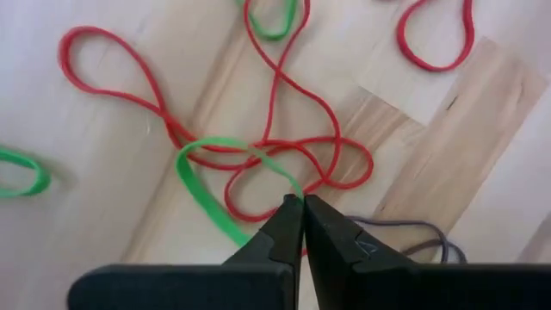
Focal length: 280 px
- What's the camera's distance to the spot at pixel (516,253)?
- approx. 15.2 centimeters
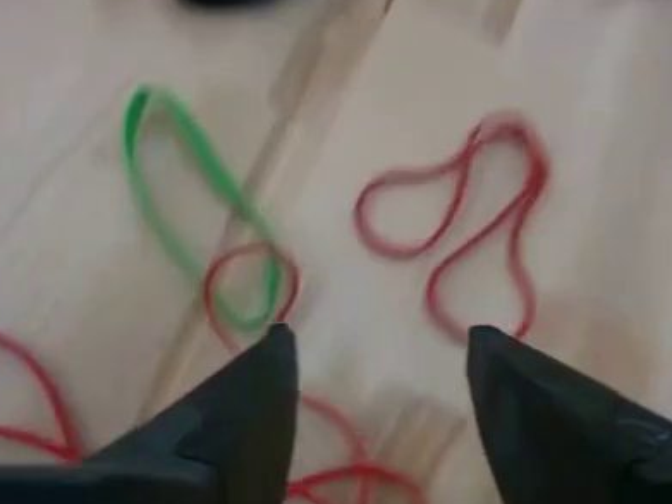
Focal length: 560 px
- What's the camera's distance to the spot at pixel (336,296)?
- approx. 16.9 centimeters
